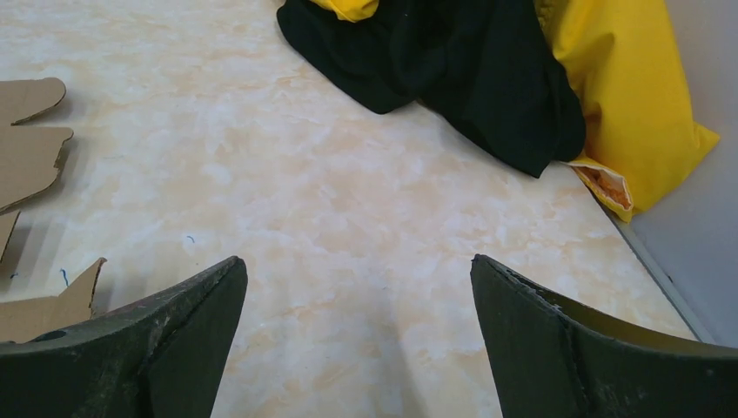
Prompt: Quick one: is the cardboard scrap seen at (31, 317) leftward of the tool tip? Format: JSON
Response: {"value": true}

